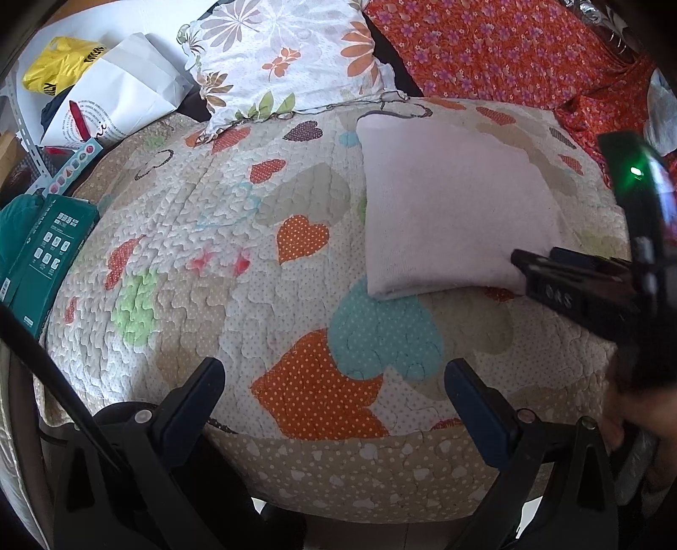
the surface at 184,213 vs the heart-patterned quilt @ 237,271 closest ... heart-patterned quilt @ 237,271
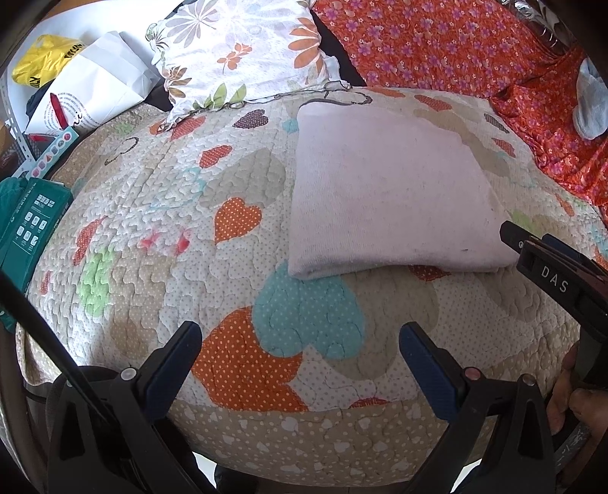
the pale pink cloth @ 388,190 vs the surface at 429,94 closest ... pale pink cloth @ 388,190
